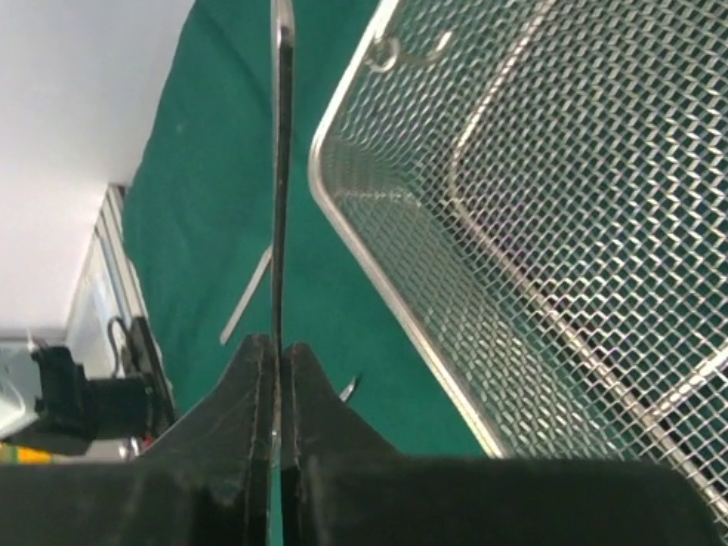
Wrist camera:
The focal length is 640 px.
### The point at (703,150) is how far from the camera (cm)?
It's 24.5 centimeters away.

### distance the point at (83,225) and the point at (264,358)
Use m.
I'd say 0.782 meters.

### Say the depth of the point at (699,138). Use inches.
Estimated at 9.6 inches.

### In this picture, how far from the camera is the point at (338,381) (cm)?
Somewhere near 40.2 centimeters.

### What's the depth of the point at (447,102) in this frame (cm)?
Around 33.2 centimeters.

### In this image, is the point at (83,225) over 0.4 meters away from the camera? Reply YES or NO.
YES

